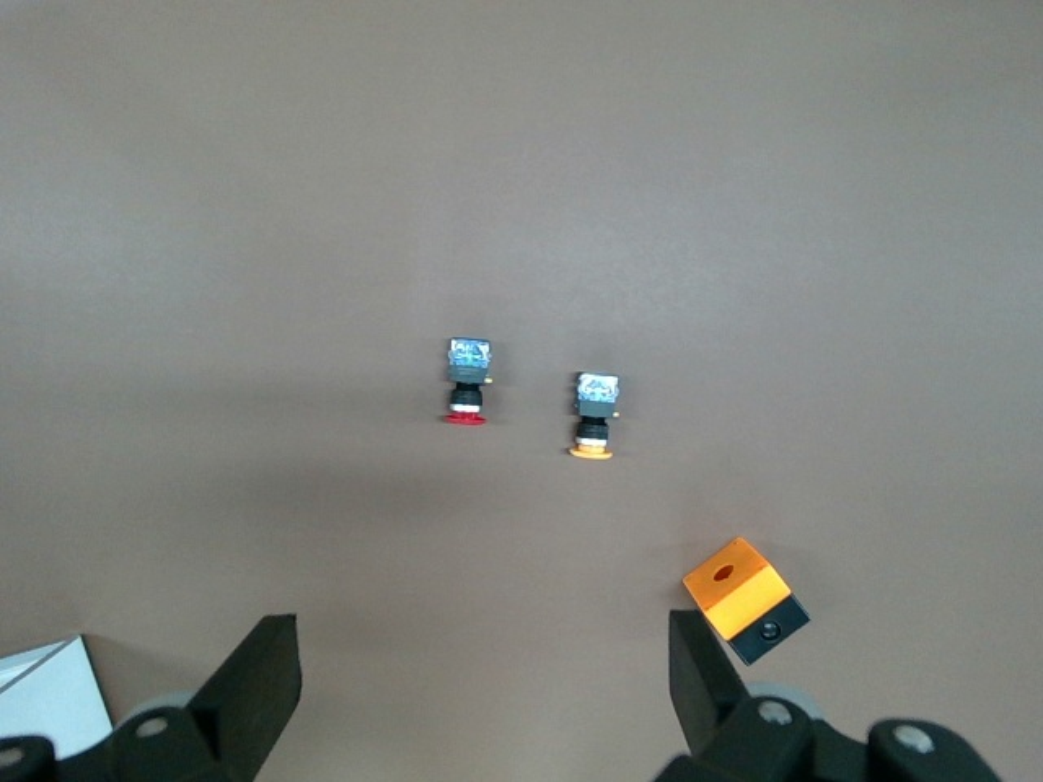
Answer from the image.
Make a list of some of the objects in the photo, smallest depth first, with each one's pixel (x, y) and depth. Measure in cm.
- orange and black block: [739, 592]; 54.1 cm
- white box: [52, 691]; 55.6 cm

